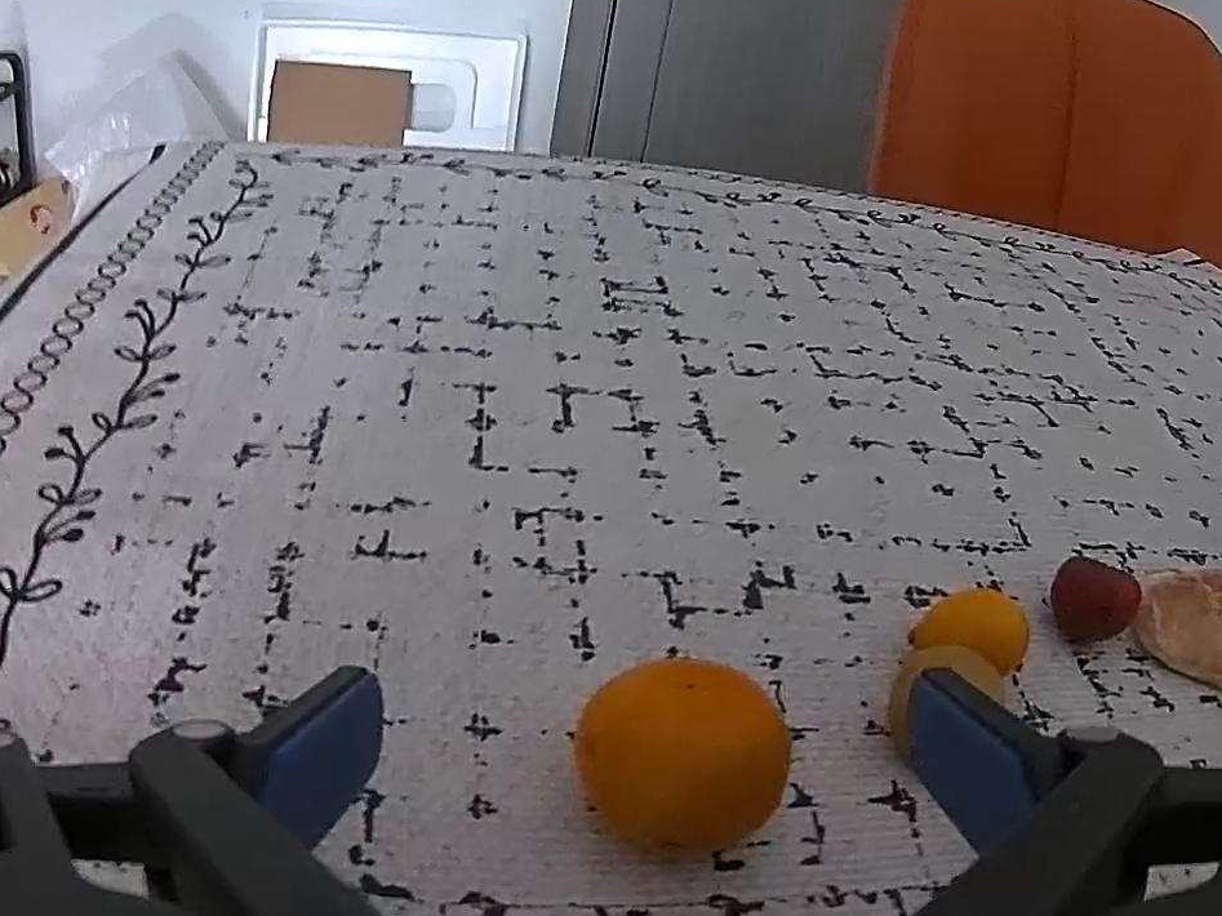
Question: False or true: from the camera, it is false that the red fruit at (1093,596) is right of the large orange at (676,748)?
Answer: false

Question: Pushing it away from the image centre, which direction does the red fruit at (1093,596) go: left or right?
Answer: right

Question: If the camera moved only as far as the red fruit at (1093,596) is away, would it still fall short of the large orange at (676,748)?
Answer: no

